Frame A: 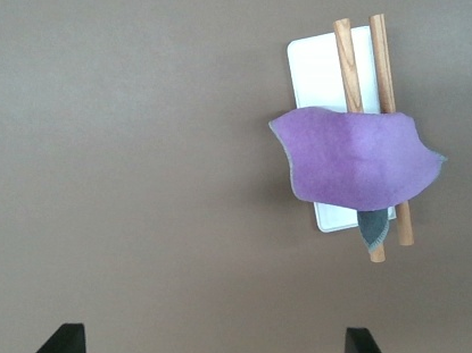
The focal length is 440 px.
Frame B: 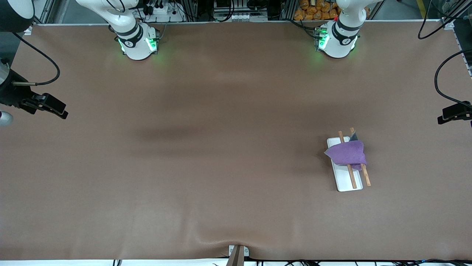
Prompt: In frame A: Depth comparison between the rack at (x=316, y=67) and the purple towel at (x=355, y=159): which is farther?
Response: When the rack at (x=316, y=67) and the purple towel at (x=355, y=159) are compared by camera distance, the farther is the rack.

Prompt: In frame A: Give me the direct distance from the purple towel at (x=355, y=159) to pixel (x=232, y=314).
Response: The real-world distance between the purple towel at (x=355, y=159) and pixel (x=232, y=314) is approximately 0.291 m.

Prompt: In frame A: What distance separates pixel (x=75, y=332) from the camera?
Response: The range from the camera to pixel (x=75, y=332) is 0.144 m.

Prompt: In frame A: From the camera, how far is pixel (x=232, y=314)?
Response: The camera is separated from pixel (x=232, y=314) by 0.591 m.

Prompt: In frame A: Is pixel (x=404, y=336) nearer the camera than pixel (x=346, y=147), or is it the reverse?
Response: Between pixel (x=404, y=336) and pixel (x=346, y=147), the one closer to the camera is pixel (x=346, y=147).

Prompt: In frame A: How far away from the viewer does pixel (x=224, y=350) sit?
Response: Pixel (x=224, y=350) is at a depth of 0.600 m.

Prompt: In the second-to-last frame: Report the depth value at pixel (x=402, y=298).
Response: The range from the camera to pixel (x=402, y=298) is 0.589 m.

